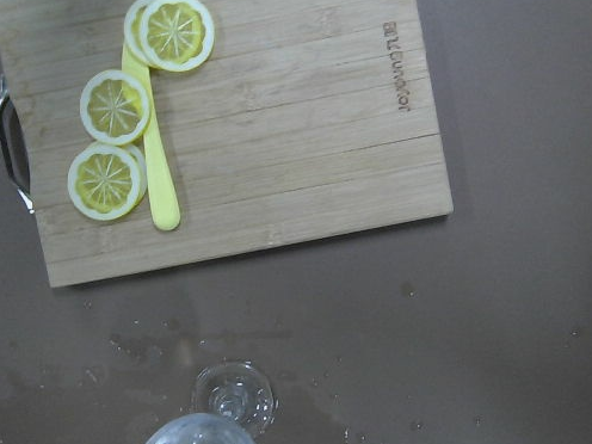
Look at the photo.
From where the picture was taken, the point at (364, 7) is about 431 mm away.
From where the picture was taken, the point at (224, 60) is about 436 mm away.
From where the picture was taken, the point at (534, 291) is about 446 mm away.
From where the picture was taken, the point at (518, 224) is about 446 mm away.
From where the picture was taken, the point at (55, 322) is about 464 mm away.
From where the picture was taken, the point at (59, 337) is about 464 mm away.
